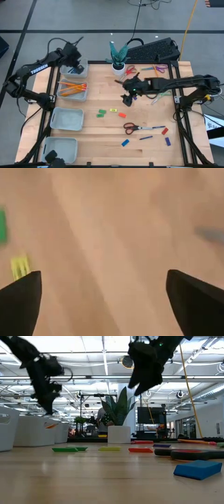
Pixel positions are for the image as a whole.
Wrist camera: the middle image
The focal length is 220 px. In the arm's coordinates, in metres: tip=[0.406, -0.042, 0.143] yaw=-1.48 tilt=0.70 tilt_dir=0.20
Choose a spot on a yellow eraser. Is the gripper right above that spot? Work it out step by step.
Yellow eraser: pixel (20, 265)
Going straight down, the gripper lands at: (103, 301)
Offset right in the image: about -0.098 m
Offset up in the image: about 0.041 m
Image right, in the arm's axes = (cos(yaw), sin(yaw)) = (cos(-1.48), sin(-1.48)) = (0.091, -0.996)
Image up, in the arm's axes = (-sin(yaw), cos(yaw)) = (0.996, 0.091)
Move = offset right * image right + offset up * image up = -0.098 * (0.091, -0.996) + 0.041 * (0.996, 0.091) = (0.032, 0.101) m
Target = tip + move = (0.406, -0.042) + (0.032, 0.101) = (0.438, 0.059) m
Distance to move = sqrt(0.032^2 + 0.101^2) = 0.106 m
Lined up (within 0.02 m)? 0.106 >= 0.02, so no
